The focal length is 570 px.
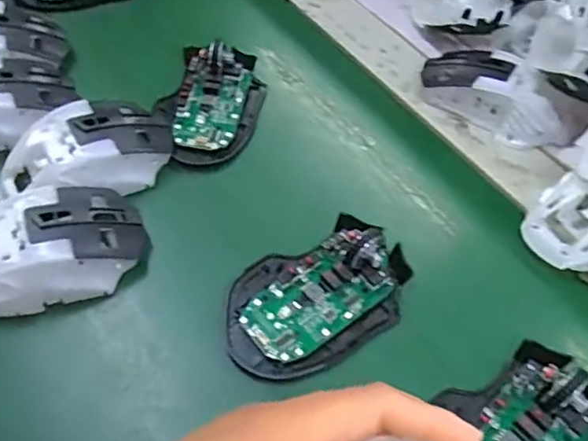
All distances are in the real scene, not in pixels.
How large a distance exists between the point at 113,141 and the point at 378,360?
207 millimetres

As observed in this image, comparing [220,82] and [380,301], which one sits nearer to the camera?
[380,301]

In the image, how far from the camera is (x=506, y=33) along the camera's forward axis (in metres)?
0.469

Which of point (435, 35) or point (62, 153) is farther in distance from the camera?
point (435, 35)

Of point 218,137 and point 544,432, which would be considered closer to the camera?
point 544,432

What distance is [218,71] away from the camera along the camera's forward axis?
0.428 m

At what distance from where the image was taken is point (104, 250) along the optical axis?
32.0 centimetres

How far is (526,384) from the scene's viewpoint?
0.301 metres

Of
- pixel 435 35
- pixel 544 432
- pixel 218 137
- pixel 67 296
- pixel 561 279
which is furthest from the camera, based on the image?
pixel 435 35

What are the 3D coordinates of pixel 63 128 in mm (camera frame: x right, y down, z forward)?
(-144, -58, 349)

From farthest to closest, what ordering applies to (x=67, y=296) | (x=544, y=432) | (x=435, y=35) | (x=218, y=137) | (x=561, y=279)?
(x=435, y=35) → (x=218, y=137) → (x=561, y=279) → (x=67, y=296) → (x=544, y=432)

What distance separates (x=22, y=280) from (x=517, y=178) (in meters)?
0.323

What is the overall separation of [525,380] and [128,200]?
248 millimetres

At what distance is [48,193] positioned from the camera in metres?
0.323

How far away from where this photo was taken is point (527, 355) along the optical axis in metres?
0.308

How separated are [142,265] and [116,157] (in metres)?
0.069

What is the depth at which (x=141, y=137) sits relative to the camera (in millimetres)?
368

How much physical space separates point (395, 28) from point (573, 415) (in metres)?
0.334

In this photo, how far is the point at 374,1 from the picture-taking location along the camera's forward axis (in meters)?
0.514

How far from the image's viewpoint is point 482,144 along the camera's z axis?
16.55 inches

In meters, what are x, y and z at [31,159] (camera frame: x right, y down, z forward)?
(-0.164, -0.038, 0.346)

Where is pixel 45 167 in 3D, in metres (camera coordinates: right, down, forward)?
(-0.152, -0.033, 0.340)

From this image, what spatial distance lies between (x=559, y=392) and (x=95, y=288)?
0.248 meters
